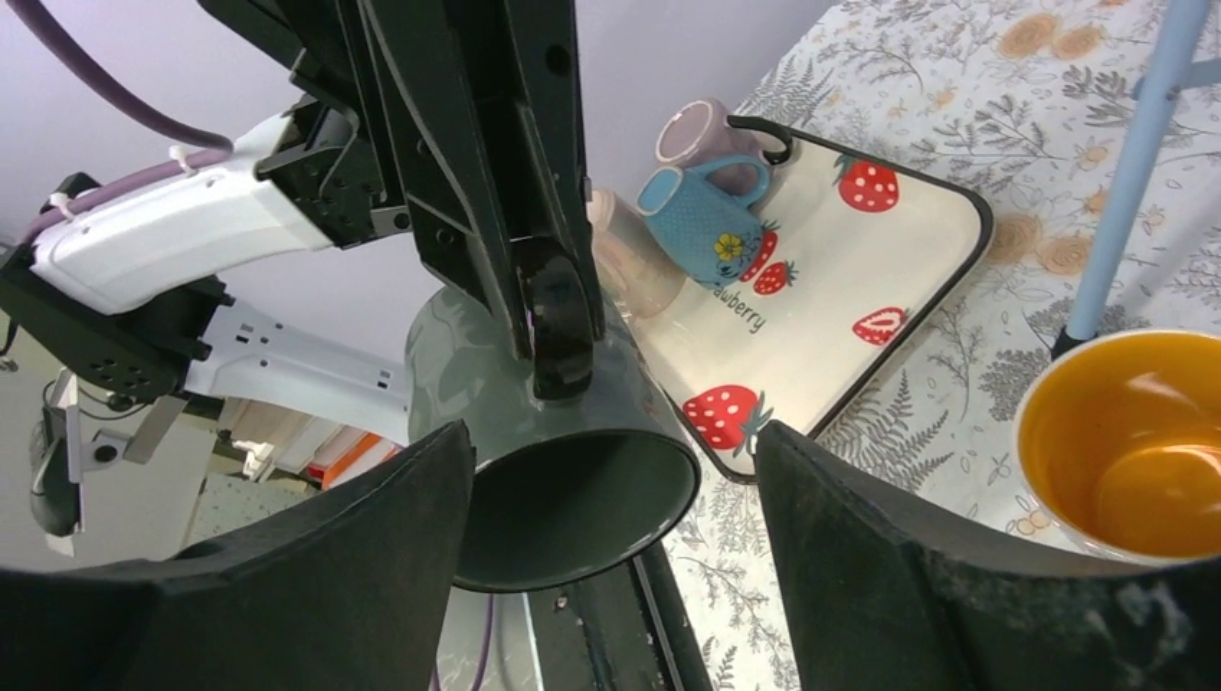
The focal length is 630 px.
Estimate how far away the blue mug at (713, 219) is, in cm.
58.9
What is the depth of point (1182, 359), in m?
0.23
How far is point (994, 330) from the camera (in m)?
0.39
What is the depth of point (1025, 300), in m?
0.39
